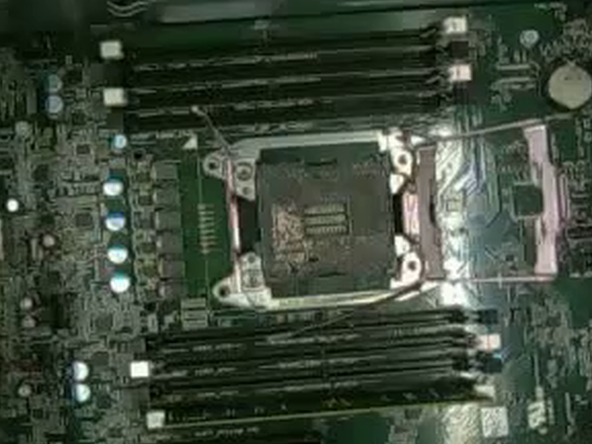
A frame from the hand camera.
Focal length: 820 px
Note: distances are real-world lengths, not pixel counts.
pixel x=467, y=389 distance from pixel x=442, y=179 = 0.092 meters
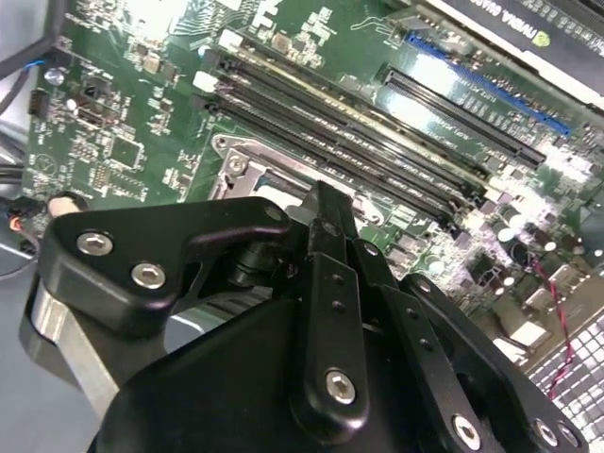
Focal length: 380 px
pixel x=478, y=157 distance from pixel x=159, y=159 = 0.171 meters
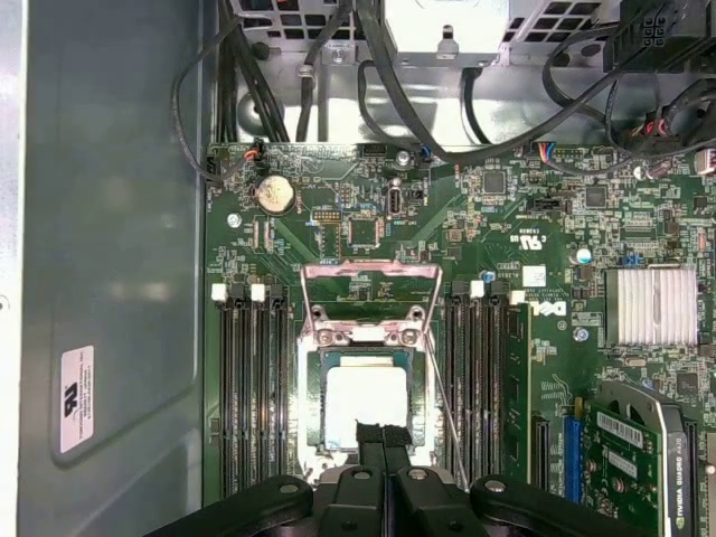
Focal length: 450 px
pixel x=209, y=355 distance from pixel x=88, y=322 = 0.108 meters
